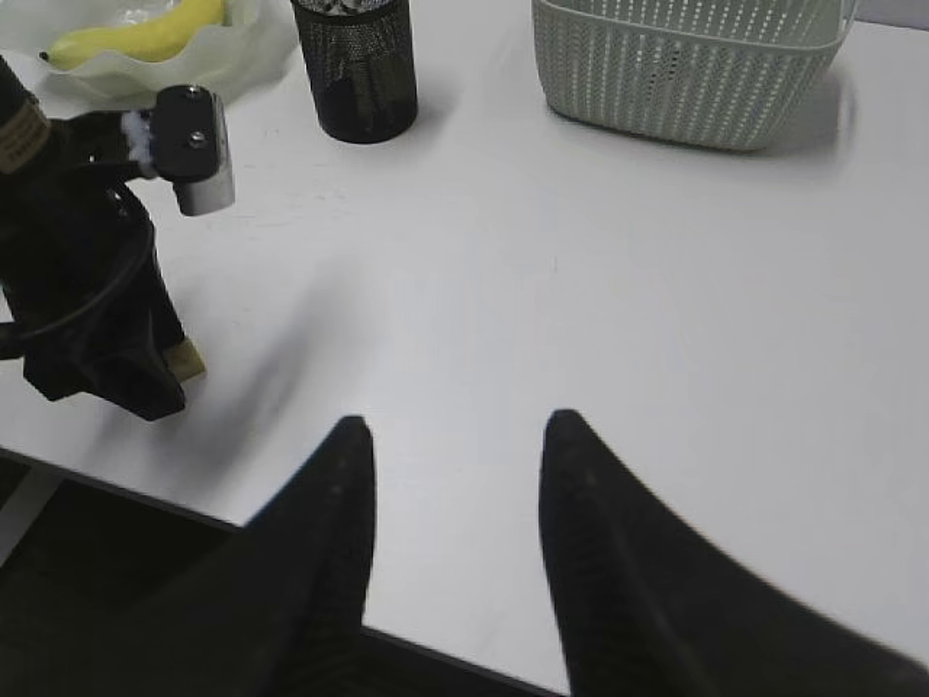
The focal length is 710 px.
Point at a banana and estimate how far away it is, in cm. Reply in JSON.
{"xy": [156, 39], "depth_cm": 54.7}
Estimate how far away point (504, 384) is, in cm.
39.6
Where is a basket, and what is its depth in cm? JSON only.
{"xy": [711, 73], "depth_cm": 45.4}
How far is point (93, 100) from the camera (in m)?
0.565
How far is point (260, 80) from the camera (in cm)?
57.5
